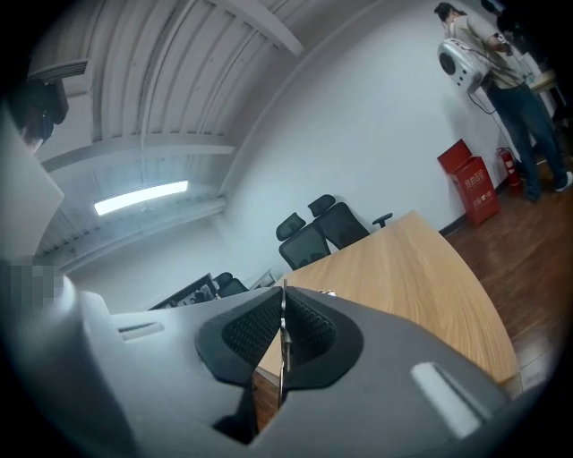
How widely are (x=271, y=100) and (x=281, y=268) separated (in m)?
2.193

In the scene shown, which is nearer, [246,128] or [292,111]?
[292,111]

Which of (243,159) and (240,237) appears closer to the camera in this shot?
(243,159)

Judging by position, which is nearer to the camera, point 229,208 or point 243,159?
point 243,159

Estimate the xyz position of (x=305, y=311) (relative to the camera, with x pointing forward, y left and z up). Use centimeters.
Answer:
(8.6, -1.3, -6.1)

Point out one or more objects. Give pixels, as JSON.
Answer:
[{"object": "clip", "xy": [284, 344]}]

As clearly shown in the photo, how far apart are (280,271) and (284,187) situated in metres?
1.267

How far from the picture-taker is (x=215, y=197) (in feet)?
7.147

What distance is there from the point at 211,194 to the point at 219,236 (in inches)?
31.44

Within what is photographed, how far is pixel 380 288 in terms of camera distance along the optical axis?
0.334 metres

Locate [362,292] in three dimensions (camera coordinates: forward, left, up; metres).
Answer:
(0.379, -0.242, -0.217)

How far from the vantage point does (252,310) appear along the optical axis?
76mm

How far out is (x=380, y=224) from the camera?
43.86 inches

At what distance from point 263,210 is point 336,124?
4.322 ft

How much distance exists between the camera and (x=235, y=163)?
68.29 inches

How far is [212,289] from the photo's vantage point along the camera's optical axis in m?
1.926

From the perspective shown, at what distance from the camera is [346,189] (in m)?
1.226

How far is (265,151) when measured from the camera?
1.492m
